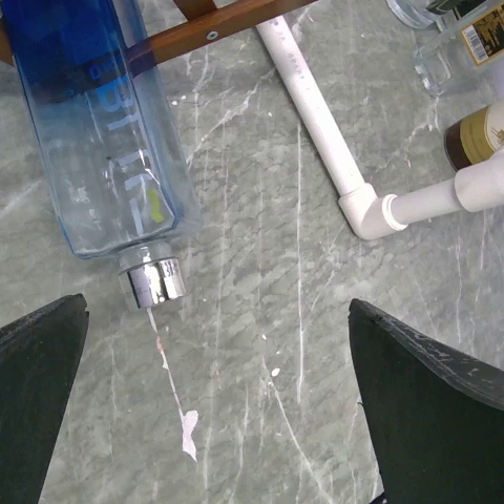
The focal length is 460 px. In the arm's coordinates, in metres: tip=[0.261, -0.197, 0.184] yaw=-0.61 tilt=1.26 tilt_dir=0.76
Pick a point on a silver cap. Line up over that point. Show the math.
Silver cap: at (151, 284)
Going straight down, the gripper lands at: (86, 351)
Offset right in the picture ≈ 0.009 m
Offset up in the picture ≈ 0.028 m
Picture right, in the arm's axes = (cos(yaw), sin(yaw)) = (cos(-0.61), sin(-0.61)) = (0.820, -0.573)
Picture up, in the arm's axes = (-sin(yaw), cos(yaw)) = (0.573, 0.820)
Move = offset right × picture right + offset up × picture up = 0.009 × (0.820, -0.573) + 0.028 × (0.573, 0.820) = (0.023, 0.018) m
New position = tip + move = (0.261, -0.197) + (0.023, 0.018) = (0.284, -0.179) m
Distance to move = √(0.023² + 0.018²) = 0.029 m
Lined up already (within 0.02 m)? 0.029 ≥ 0.02, so no
